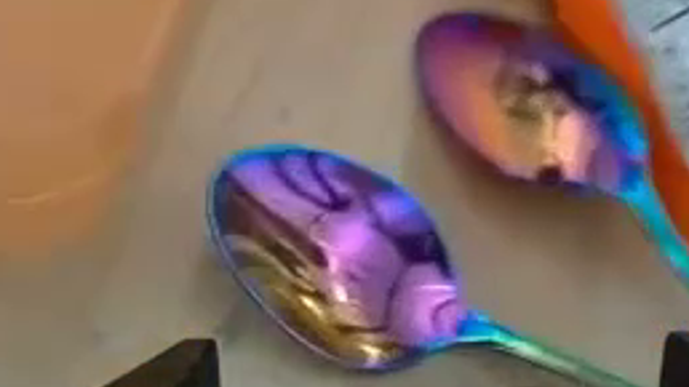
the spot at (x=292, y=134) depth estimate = 0.173 meters
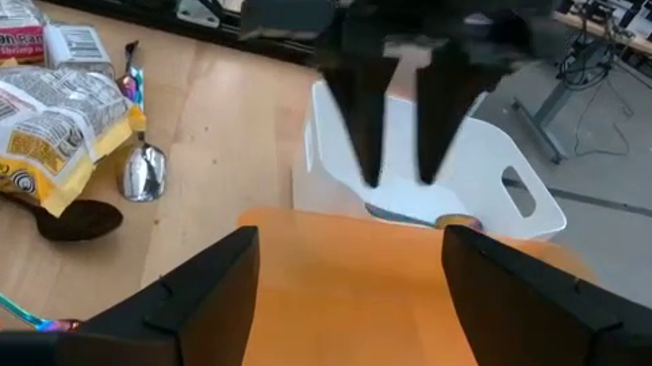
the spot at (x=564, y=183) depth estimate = 2.582 meters
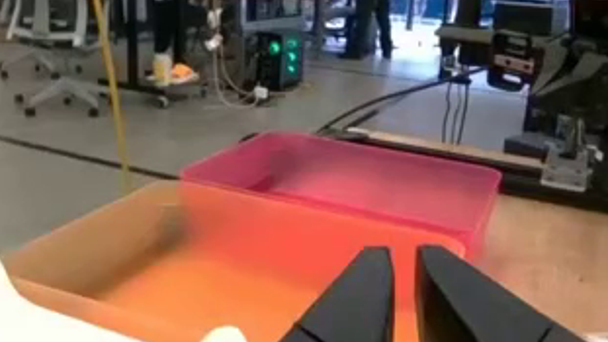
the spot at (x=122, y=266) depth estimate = 0.495 meters
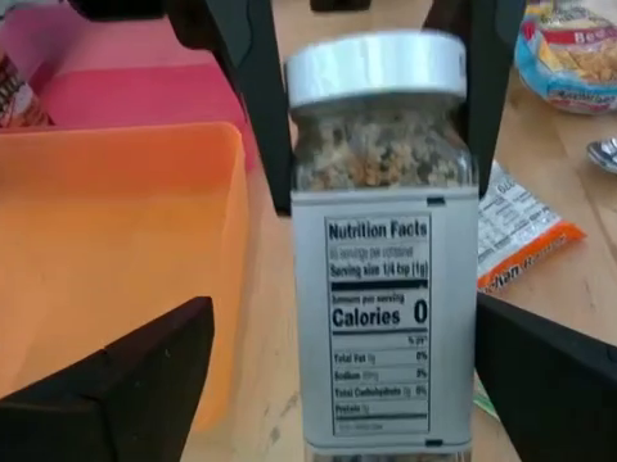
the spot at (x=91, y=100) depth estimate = 0.410 meters
